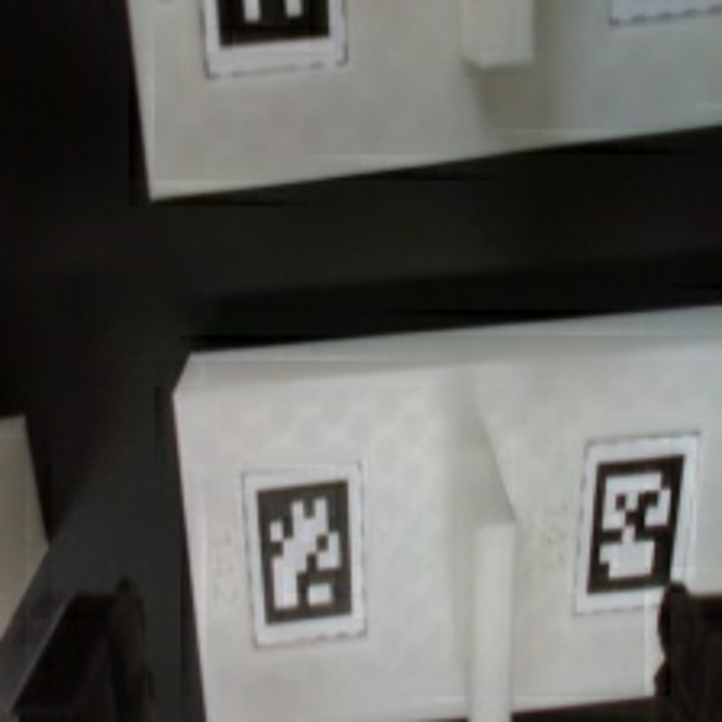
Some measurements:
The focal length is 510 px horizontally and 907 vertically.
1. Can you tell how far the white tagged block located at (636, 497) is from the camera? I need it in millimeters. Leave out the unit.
115
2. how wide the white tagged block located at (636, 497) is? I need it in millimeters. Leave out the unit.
25
